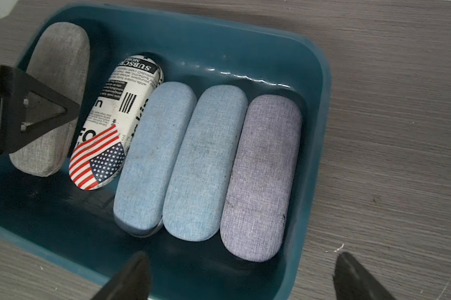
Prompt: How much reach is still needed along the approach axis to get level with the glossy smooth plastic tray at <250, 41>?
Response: 21.1 centimeters

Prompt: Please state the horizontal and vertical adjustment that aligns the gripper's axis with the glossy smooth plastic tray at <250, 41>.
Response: 0.2 centimeters right, 4.6 centimeters up

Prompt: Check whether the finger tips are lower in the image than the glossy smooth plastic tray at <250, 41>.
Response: yes

